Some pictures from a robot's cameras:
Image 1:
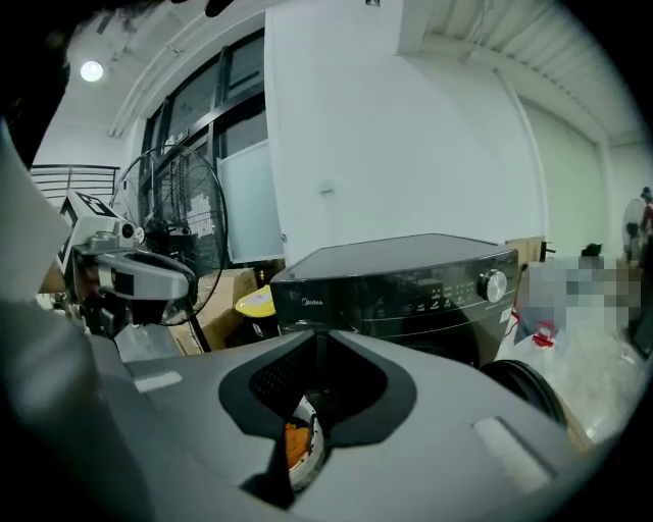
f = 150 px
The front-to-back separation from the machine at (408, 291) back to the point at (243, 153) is 1.12m.
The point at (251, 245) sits 1.57m from the camera.
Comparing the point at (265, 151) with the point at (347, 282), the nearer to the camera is the point at (347, 282).
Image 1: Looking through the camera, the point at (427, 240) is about 0.53m away.
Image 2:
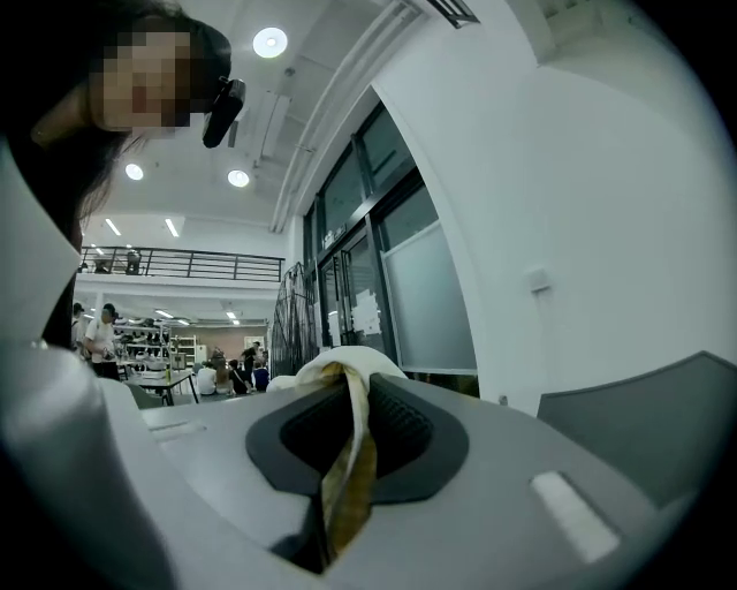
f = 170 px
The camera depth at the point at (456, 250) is 0.89m.
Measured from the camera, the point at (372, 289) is 2.06m away.
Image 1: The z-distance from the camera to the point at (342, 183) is 0.95m.
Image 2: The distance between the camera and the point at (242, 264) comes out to 4.12m.
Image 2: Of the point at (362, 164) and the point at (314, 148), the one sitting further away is the point at (314, 148).
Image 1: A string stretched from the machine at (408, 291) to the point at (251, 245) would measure 1.62m.
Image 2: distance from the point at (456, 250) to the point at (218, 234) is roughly 5.58m
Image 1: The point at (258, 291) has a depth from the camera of 1.12m.
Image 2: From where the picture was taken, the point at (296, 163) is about 3.14m away.
